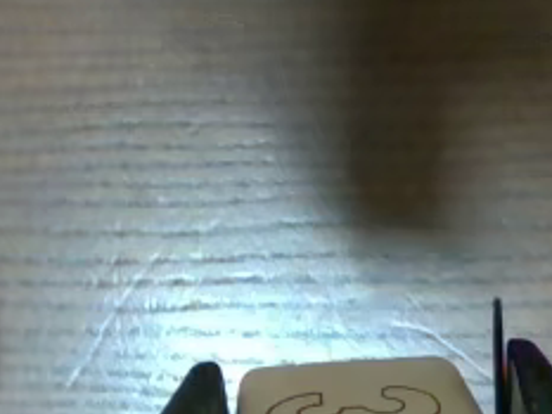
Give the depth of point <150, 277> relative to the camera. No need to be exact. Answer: The depth is 0.16 metres.
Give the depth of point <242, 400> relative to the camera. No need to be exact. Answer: The depth is 0.09 metres.
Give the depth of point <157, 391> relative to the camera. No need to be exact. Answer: The depth is 0.16 metres.
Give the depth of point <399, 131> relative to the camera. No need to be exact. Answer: The depth is 0.14 metres.
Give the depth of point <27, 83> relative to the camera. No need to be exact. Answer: The depth is 0.15 metres.
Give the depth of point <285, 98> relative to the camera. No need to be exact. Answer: The depth is 0.14 metres.
